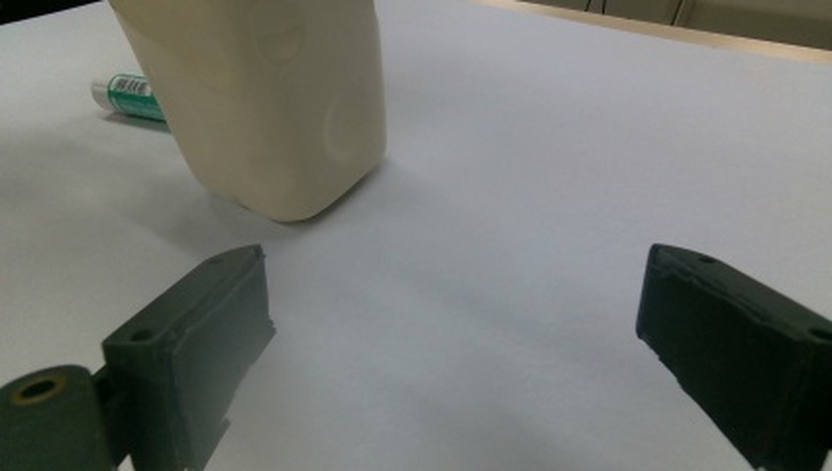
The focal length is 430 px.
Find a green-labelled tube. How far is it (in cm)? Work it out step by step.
Pixel: (128, 95)
Edge pixels: (125, 113), (133, 75)
Span in the image = sqrt((133 - 125)^2 + (113 - 75)^2) = 39 px
True span ≈ 2.4 cm
Depth = focal length * true span / span in the image = 430 * 2.4 / 39 = 26.5 cm
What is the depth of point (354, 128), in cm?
18.9
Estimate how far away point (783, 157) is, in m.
0.226
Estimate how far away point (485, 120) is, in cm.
26.3
